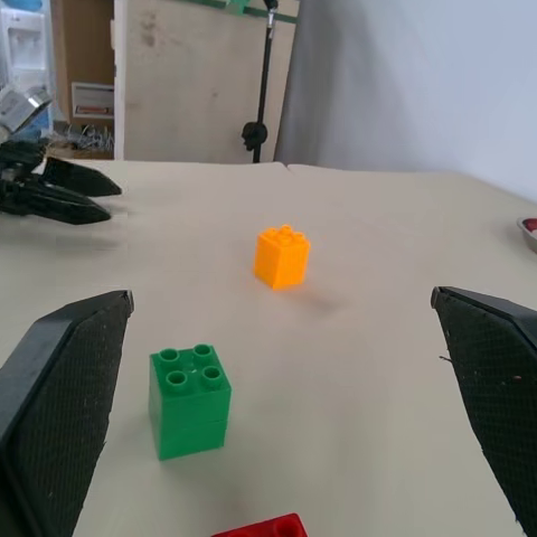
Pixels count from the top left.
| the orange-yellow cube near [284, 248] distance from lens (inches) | 13.2 |
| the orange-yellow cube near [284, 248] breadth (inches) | 1.6 |
